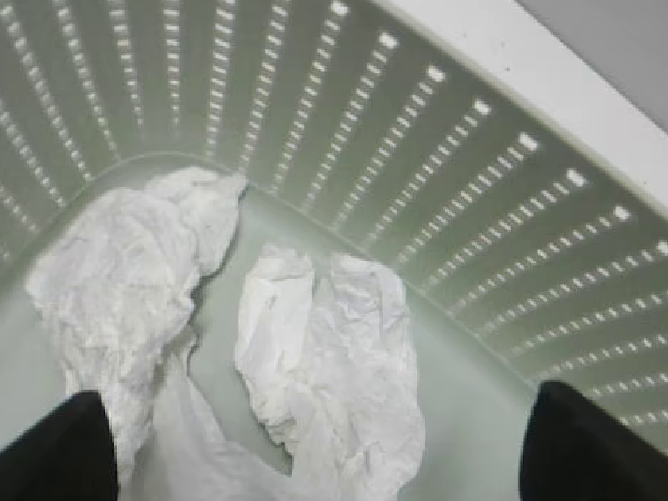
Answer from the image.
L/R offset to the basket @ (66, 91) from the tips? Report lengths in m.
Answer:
left 0.058
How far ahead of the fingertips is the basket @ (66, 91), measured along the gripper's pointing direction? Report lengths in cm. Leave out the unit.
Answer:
7.2
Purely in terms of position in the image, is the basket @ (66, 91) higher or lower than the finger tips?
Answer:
higher
